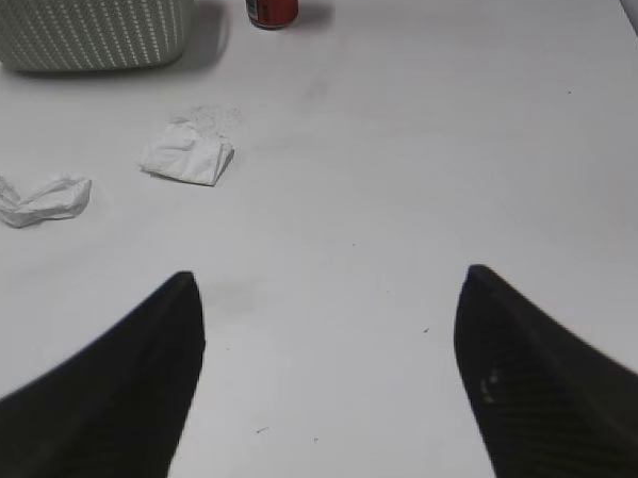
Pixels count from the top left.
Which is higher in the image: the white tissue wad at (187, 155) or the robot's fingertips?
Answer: the white tissue wad at (187, 155)
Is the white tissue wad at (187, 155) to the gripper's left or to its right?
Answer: left
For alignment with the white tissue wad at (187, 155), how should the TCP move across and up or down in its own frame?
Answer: left 0.112 meters / down 0.068 meters
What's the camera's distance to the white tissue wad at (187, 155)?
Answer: about 0.425 meters
